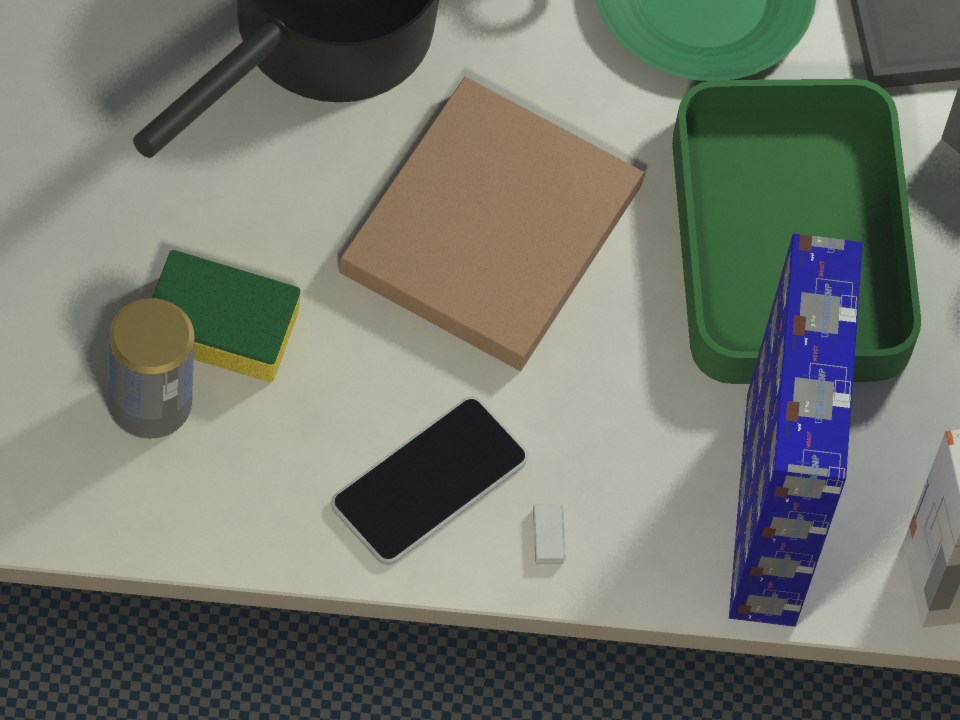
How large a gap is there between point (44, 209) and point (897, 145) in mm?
700

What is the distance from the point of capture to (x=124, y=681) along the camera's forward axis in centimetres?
410.7

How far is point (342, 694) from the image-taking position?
411.7 centimetres

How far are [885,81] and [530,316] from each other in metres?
0.386

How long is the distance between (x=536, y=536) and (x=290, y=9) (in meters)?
0.522

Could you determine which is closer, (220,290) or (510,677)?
(220,290)

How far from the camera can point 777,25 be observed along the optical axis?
12.190 feet

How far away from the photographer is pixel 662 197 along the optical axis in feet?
11.956

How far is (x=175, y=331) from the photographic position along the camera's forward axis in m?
3.418

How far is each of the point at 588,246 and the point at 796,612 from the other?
35.7 centimetres

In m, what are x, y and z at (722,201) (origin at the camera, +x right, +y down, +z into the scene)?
(0.200, -0.131, 3.643)

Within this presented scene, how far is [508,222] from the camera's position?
359.3 cm

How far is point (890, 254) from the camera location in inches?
143.00

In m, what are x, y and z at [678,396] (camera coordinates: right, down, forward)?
(0.160, 0.029, 3.562)

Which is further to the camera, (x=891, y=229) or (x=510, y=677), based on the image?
(x=510, y=677)

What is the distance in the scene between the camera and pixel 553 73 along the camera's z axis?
3691 mm

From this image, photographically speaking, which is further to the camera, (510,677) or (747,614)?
(510,677)
